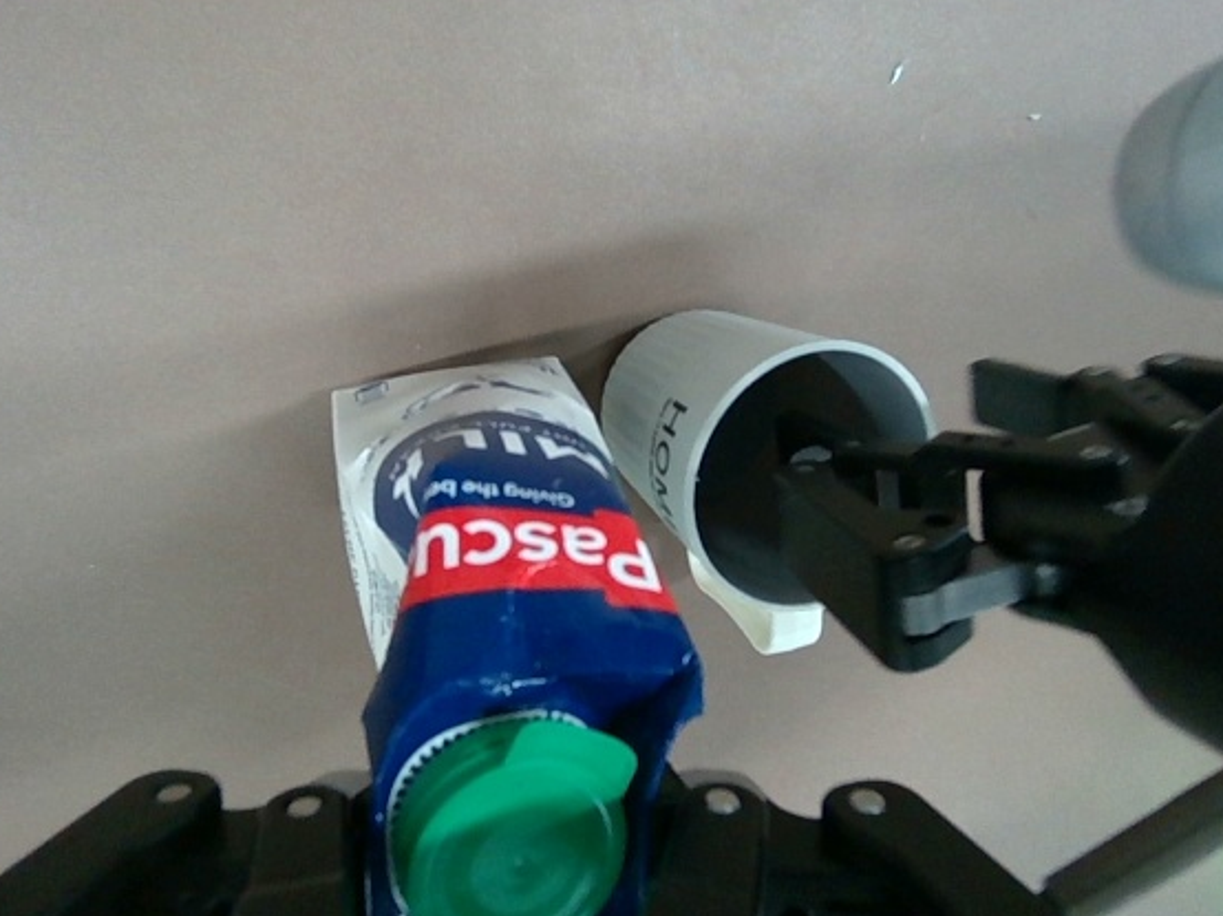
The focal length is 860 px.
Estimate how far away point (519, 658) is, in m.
0.111
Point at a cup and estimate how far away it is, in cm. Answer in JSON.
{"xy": [672, 424], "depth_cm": 24.8}
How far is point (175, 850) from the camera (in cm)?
10.2
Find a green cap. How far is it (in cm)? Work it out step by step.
Position in the image: (504, 844)
Edge pixels: (389, 838), (625, 838)
Span in pixels = 625 - 389 = 236 px
Physical span ≈ 3.0 cm
Distance from the camera = focal length · physical span / span in pixels = 860 · 3.0 / 236 = 10.9 cm
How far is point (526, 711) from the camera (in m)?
0.109
